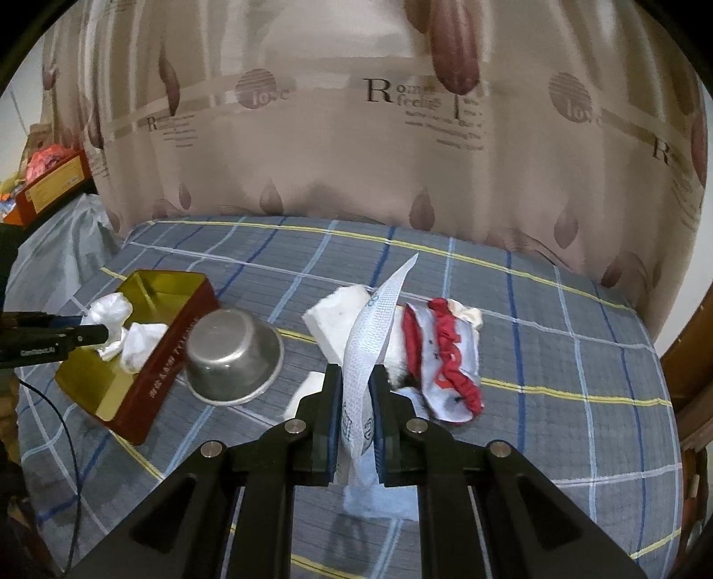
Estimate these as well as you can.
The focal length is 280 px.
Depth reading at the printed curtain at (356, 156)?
40.1 centimetres
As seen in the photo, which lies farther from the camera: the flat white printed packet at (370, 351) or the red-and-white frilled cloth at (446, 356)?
The red-and-white frilled cloth
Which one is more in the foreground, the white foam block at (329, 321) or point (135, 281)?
The white foam block at (329, 321)
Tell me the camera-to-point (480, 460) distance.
6.3 centimetres
